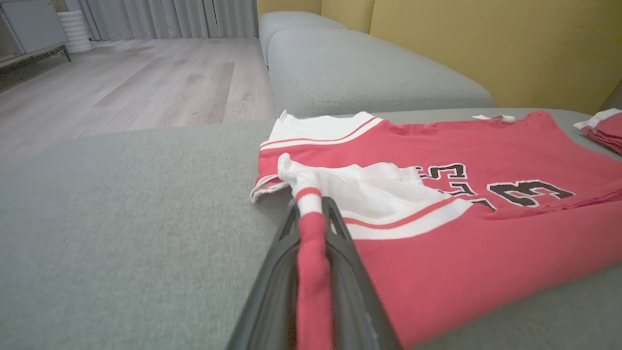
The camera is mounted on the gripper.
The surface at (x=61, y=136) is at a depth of 994 mm.
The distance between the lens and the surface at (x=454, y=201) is 178 mm.
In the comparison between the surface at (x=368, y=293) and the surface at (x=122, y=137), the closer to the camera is the surface at (x=368, y=293).
